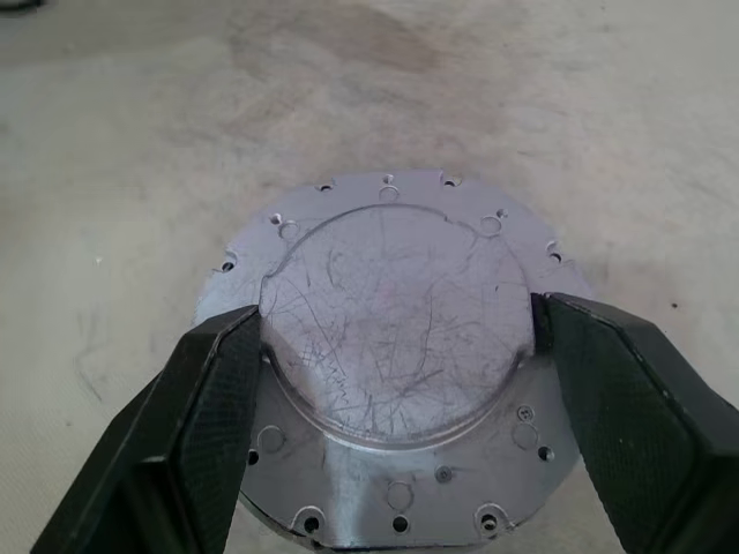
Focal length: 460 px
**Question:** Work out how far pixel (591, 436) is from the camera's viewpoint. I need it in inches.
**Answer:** Estimated at 3 inches.

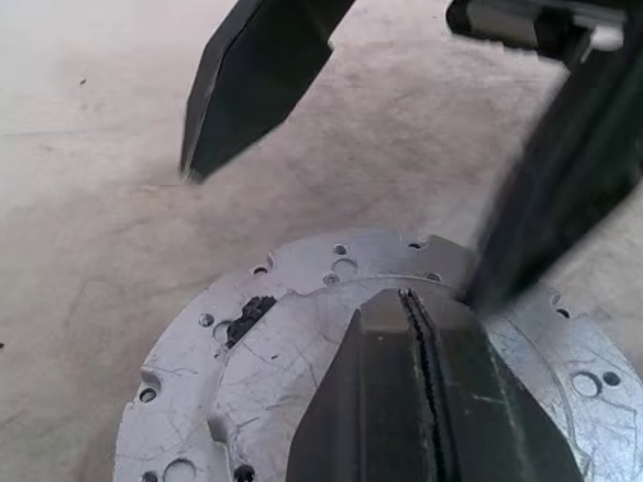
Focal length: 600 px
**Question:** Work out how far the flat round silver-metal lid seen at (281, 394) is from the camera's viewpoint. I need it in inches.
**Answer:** Estimated at 4 inches.

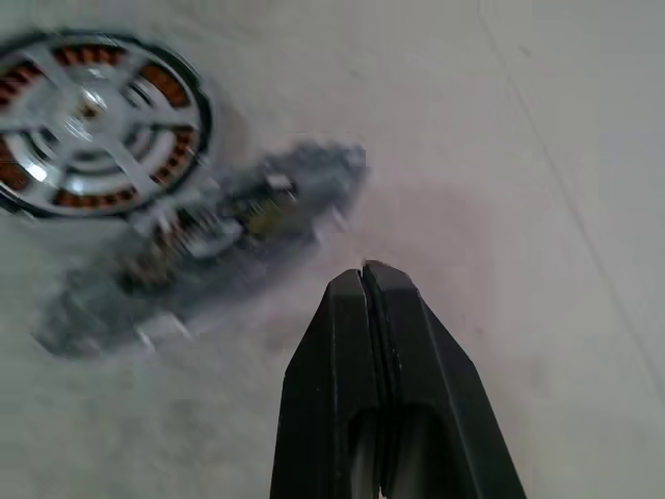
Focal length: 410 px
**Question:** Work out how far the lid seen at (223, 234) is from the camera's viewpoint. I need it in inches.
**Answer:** Estimated at 6 inches.

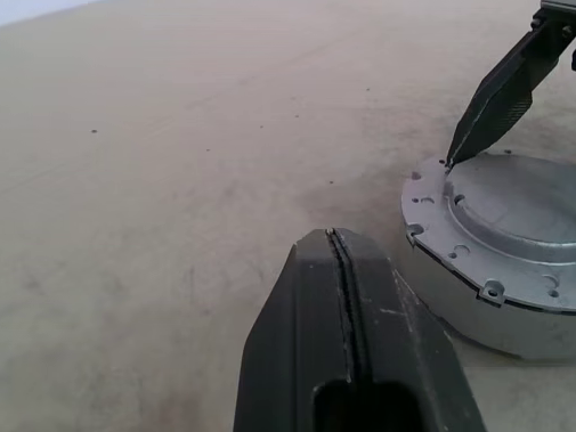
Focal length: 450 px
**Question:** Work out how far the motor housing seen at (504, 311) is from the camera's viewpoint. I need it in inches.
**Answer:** Estimated at 6 inches.

